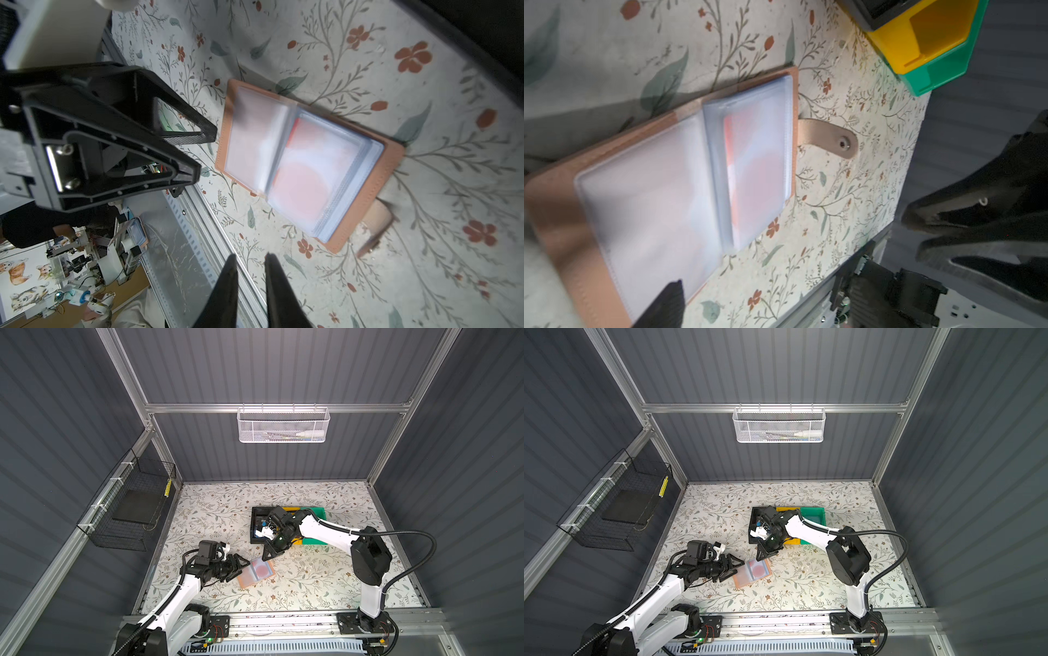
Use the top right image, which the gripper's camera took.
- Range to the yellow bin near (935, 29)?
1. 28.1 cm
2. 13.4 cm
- 1
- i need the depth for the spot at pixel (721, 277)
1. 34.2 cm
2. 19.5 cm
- 2
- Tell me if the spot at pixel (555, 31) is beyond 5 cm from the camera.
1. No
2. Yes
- 2
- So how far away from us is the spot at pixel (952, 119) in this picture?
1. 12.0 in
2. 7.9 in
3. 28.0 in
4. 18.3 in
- 3
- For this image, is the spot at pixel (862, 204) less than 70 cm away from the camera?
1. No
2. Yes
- 2
